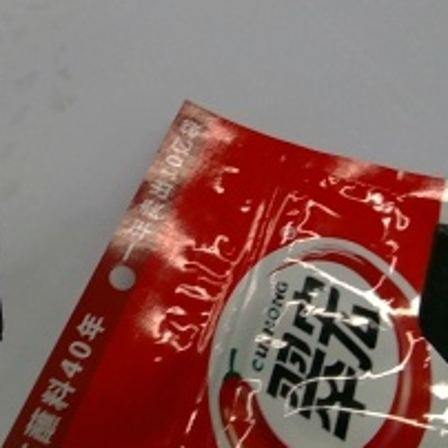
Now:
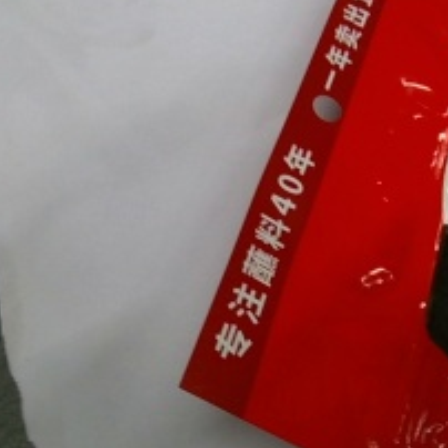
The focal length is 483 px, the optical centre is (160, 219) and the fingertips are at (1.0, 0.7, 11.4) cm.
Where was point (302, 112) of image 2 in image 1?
[99, 283]
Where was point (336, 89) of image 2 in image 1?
[132, 259]
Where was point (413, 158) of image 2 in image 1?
[190, 319]
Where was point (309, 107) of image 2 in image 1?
[106, 278]
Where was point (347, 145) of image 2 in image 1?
[134, 310]
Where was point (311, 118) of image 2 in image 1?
[106, 288]
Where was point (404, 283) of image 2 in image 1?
[166, 435]
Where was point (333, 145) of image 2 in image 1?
[123, 311]
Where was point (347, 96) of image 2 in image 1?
[141, 265]
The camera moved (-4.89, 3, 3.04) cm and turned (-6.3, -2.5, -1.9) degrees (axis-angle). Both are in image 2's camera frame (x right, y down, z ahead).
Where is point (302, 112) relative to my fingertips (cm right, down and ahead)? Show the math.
Match in image 1: (99, 283)
Lens distortion: small
With the camera's turn undone = (99, 283) rotated by (6.3, 2.5, 1.9) degrees = (120, 228)
Parallax in x = 120 - 302 = -182 px
Pixels from centre = 120 - 160 = -40 px
Depth = (focal length · move right - pixels from centre · move ahead) / parallax = (483 · (-4.89) - (-40) · 3.04) / (-182) = (-2361.87 - (-121.6)) / (-182) = -2240.27 / (-182) = 12.3 cm
Right of the camera = (x - centre x) · depth / focal length = (302 - 160) · 12.3 / 483 = 3.6 cm
Down from the camera = (y - centre y) · depth / focal length = (112 - 219) · 12.3 / 483 = -2.7 cm
Offset = (right, down, depth) - fingertips = (3.6, -2.7, 12.3) - (1.0, 0.7, 11.4) = (2.6, -3.4, 0.9) cm
Would closing now pinch that exact spot? no
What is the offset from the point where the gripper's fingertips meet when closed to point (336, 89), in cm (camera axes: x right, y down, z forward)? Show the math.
Match in image 1: (132, 259)
Lens distortion: small
With the camera's turn undone = (132, 259) rotated by (6.3, 2.5, 1.9) degrees = (153, 205)
Parallax in x = 153 - 336 = -183 px
Pixels from centre = 153 - 160 = -7 px
Depth = (focal length · move right - pixels from centre · move ahead) / parallax = (483 · (-4.89) - (-7) · 3.04) / (-183) = (-2361.87 - (-21.28)) / (-183) = -2340.59 / (-183) = 12.8 cm
Right of the camera = (x - centre x) · depth / focal length = (336 - 160) · 12.8 / 483 = 4.7 cm
Down from the camera = (y - centre y) · depth / focal length = (89 - 219) · 12.8 / 483 = -3.4 cm
Offset = (right, down, depth) - fingertips = (4.7, -3.4, 12.8) - (1.0, 0.7, 11.4) = (3.7, -4.1, 1.4) cm
Would closing now pinch that exact spot? no
